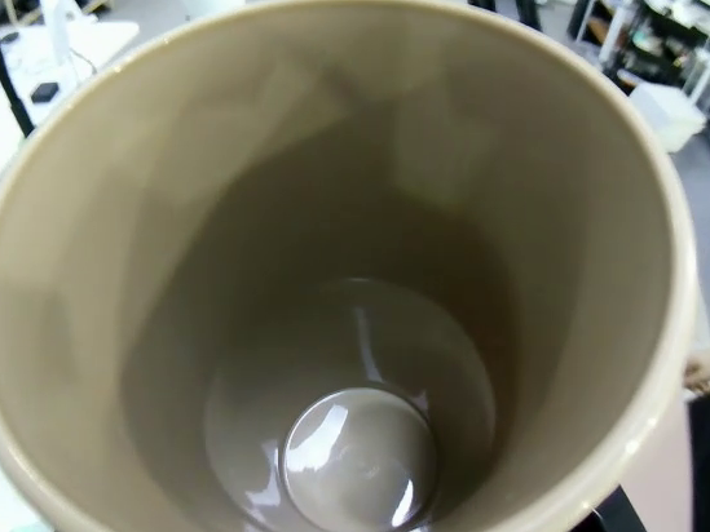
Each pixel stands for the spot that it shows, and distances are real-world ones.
If I drew a straight line from pixel [645, 521] to pixel [667, 426], how long would it be?
=> Roughly 0.11 m.
Relative to the camera, is pixel [645, 521] farther off than pixel [671, 40]? True or false?
=> False.
Give me the range from the camera to pixel [667, 426].
=> Roughly 0.42 m.
i need the depth for pixel [700, 83]
=> Roughly 2.24 m.
Tell me the distance from the viewpoint to pixel [705, 136].
=> Roughly 2.48 m.
How much distance separates the camera from pixel [689, 30]?
=> Roughly 2.03 m.
